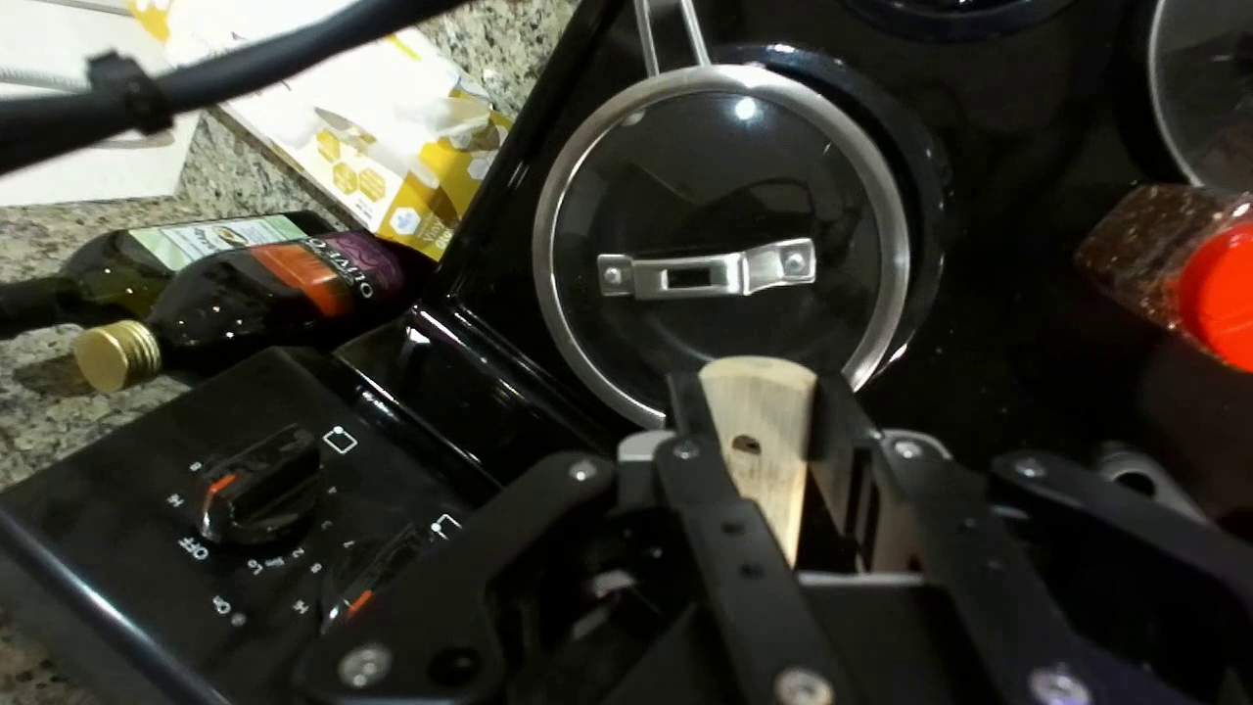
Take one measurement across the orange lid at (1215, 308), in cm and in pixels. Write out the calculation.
Real size ≈ 4.3 cm
Edges: (1215, 237), (1215, 353)
Size in the image = 353 - 237 = 116 px
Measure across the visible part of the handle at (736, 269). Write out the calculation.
Real size ≈ 9.8 cm
Edges: (600, 281), (816, 263)
Size in the image = √((816 - 600)² + (281 - 263)²) = 217 px
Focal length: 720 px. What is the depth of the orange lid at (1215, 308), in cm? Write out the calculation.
Distance = focal length × real size / size in the image = 720 × 4.3 / 116 = 26.7 cm
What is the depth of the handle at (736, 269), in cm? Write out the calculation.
Distance = focal length × real size / size in the image = 720 × 9.8 / 217 = 32.5 cm
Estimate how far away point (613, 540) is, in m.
0.120
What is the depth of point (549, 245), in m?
0.356
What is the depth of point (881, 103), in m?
0.407
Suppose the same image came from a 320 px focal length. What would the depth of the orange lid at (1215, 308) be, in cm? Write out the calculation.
Distance = focal length × real size / size in the image = 320 × 4.3 / 116 = 11.9 cm
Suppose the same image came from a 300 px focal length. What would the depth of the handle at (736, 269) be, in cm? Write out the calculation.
Distance = focal length × real size / size in the image = 300 × 9.8 / 217 = 13.5 cm
